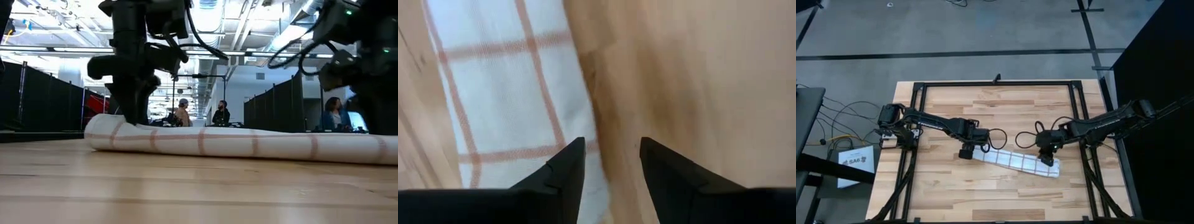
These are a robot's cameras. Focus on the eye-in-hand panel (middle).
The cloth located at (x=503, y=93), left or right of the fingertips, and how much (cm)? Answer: left: 7.8 centimetres
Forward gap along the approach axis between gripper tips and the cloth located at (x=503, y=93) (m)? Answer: 0.047 metres
